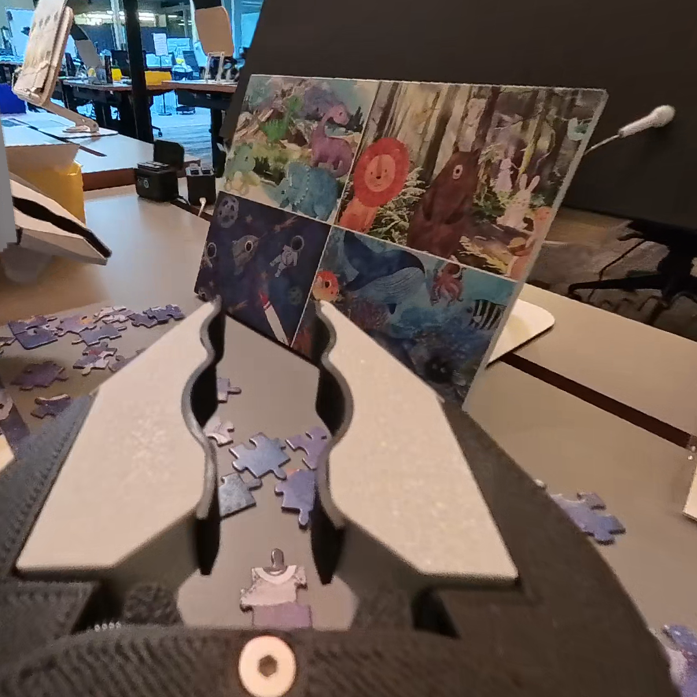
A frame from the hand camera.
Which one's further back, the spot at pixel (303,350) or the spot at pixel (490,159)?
spot at pixel (303,350)
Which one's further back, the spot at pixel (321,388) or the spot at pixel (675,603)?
spot at pixel (675,603)
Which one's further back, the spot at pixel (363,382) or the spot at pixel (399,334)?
spot at pixel (399,334)
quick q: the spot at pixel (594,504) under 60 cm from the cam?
yes
